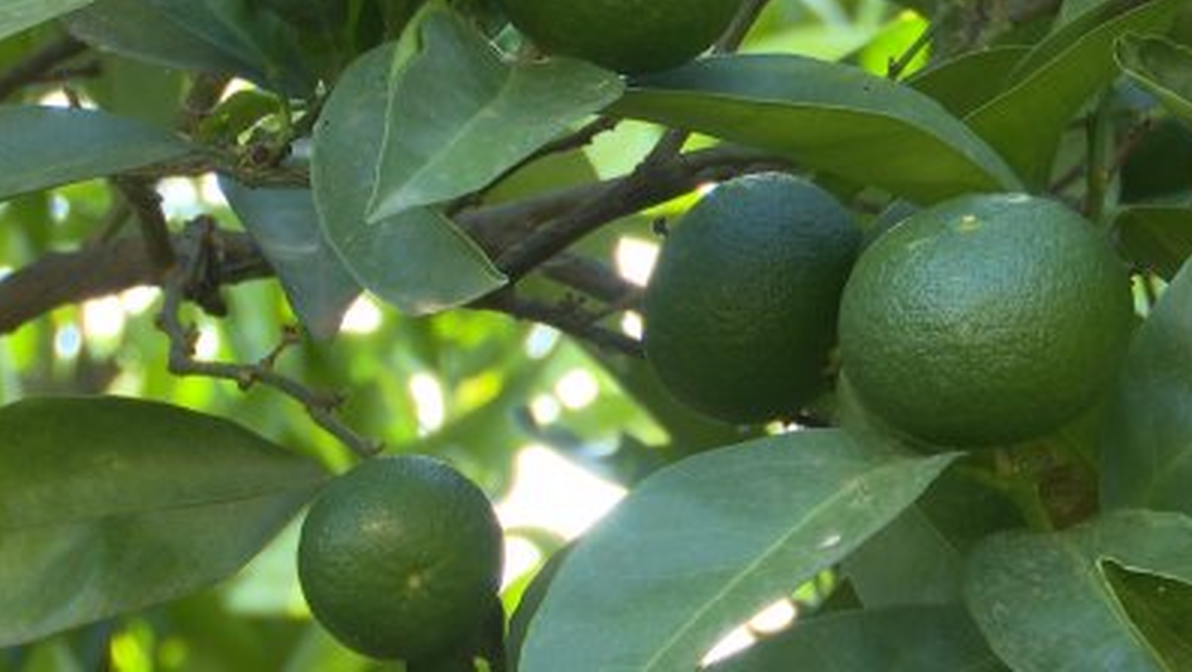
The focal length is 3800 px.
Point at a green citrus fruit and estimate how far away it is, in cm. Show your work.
Pixel: (985, 320)
Endpoints: (844, 354), (1127, 287)
Size in the image = √((1127 - 844)² + (354 - 287)²) = 291 px
Real size ≈ 5.3 cm
Distance = focal length · real size / size in the image = 3800 · 5.3 / 291 = 69.2 cm
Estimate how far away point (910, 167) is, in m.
0.729
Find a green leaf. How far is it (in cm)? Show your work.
Pixel: (823, 122)
Endpoints: (633, 79), (1015, 179)
Size in the image = √((1015 - 633)² + (179 - 79)²) = 395 px
Real size ≈ 7.4 cm
Distance = focal length · real size / size in the image = 3800 · 7.4 / 395 = 71.2 cm
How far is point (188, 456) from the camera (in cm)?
82.2
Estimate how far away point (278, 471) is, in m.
0.838
